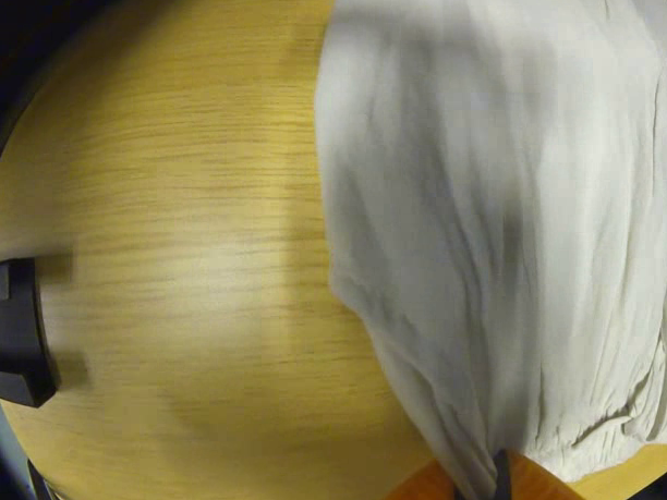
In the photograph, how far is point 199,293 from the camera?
0.392 ft

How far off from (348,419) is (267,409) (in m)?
0.032

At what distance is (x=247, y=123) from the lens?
0.121 m

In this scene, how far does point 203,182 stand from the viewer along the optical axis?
12.0cm

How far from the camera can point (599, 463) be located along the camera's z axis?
0.400 feet

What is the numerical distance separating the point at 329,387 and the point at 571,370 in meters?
0.110

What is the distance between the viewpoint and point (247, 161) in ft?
0.397

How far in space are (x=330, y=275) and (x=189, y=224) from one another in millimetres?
57

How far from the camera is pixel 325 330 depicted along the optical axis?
0.403 feet

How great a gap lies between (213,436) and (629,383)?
8.38 inches

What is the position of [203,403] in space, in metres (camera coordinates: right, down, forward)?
(-0.056, 0.061, 0.118)

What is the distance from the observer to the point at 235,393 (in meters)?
0.119

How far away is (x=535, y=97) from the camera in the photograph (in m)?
0.122

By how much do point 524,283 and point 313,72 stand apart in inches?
5.10

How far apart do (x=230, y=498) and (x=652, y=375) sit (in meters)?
0.242

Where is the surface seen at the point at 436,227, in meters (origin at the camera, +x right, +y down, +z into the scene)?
(0.037, -0.010, 0.122)

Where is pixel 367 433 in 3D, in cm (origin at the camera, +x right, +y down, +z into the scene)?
(0.8, 8.1, 12.2)

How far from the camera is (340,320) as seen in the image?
123 millimetres
